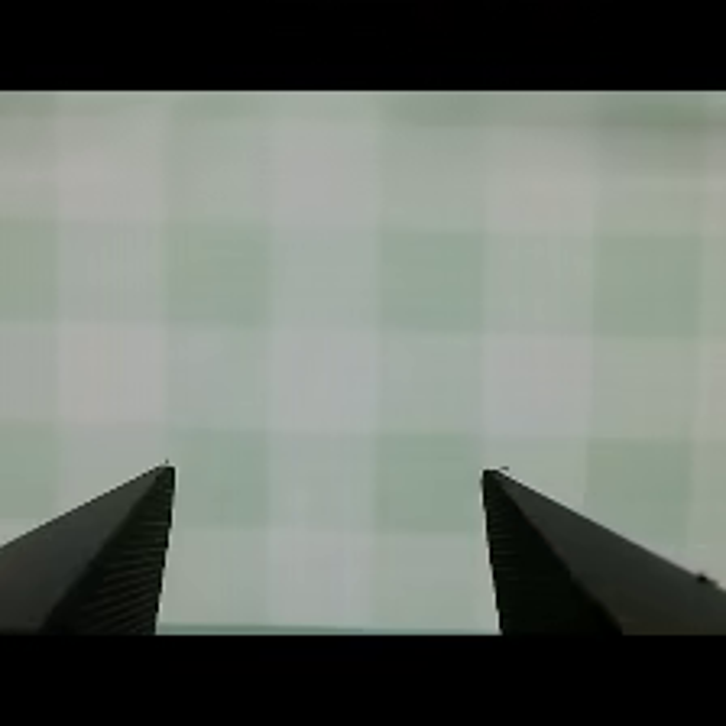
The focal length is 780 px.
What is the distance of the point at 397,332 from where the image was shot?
0.287m

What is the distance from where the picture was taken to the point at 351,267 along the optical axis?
286 mm

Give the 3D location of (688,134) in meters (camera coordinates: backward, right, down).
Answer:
(-0.280, 0.126, -0.087)

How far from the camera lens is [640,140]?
0.280m

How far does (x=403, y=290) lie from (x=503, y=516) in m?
0.184

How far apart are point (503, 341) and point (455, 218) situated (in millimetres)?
49

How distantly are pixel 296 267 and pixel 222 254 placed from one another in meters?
0.028

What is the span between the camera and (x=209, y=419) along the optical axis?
0.953 ft

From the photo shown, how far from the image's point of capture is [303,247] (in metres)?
0.286

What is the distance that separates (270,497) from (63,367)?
0.091 meters

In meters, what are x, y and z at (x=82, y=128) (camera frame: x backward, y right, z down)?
(-0.284, -0.093, -0.091)

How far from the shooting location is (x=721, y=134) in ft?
0.918

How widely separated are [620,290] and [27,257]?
0.717 ft

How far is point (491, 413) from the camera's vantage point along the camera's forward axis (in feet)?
0.950

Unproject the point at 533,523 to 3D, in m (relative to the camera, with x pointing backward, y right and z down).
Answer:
(-0.098, 0.024, 0.019)

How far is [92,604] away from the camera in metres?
0.086

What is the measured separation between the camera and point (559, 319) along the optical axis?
28.7 centimetres
